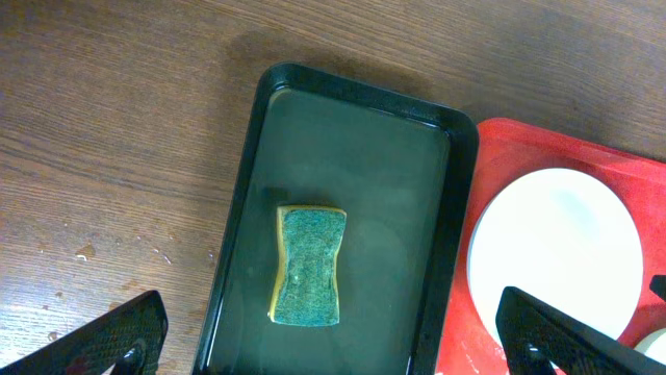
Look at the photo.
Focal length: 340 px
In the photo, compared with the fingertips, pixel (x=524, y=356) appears lower.
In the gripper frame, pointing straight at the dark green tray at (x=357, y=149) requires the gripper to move down.
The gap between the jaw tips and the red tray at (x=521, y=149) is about 31.8 cm.
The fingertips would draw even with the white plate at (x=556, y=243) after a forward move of 21.0 cm.
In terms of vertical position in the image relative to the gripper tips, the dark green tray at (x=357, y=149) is further up.
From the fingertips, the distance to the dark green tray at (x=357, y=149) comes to 22.3 cm.
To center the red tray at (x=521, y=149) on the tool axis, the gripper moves 19.0 cm to the right and 4.2 cm down.
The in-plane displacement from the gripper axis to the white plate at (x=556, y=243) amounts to 22.6 cm to the right and 12.7 cm down.
